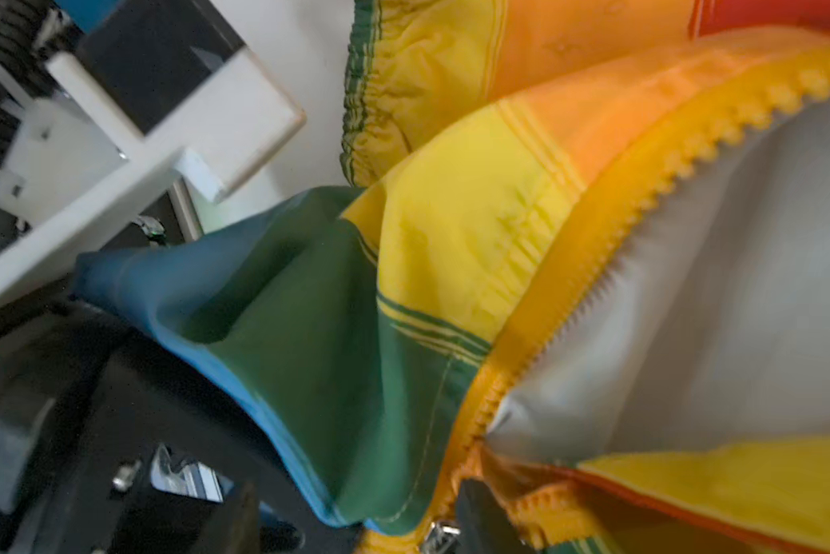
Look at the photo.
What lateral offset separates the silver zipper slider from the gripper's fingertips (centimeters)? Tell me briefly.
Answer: Should be 1.3cm right.
